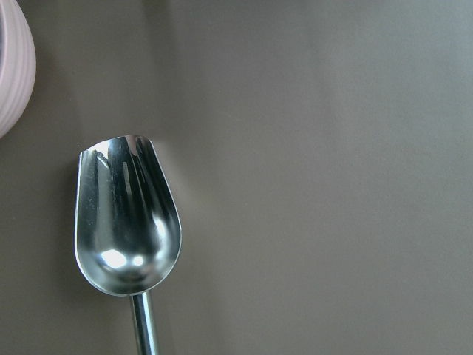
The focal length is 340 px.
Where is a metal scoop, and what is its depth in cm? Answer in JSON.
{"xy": [126, 222], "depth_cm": 31.7}
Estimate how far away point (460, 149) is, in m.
0.329
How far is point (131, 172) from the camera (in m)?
0.324
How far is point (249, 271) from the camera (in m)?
0.340
